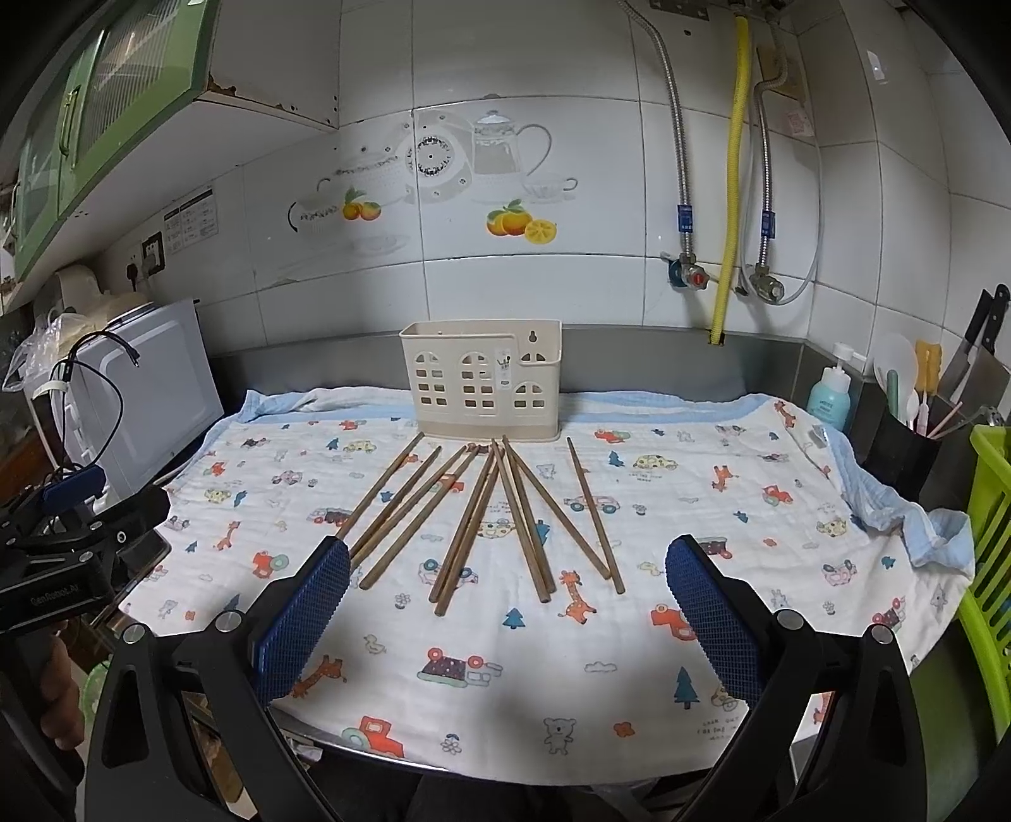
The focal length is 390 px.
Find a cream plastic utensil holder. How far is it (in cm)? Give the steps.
Position in the image: (482, 378)
Opposite edges: (410, 380), (558, 380)
Span in pixels = 558 - 410 = 148 px
Physical span ≈ 18.8 cm
Depth = focal length * physical span / span in pixels = 390 * 18.8 / 148 = 49.5 cm
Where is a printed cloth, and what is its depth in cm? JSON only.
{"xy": [594, 686], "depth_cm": 21.8}
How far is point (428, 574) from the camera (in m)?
0.318
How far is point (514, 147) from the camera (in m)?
0.445
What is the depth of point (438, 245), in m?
0.527
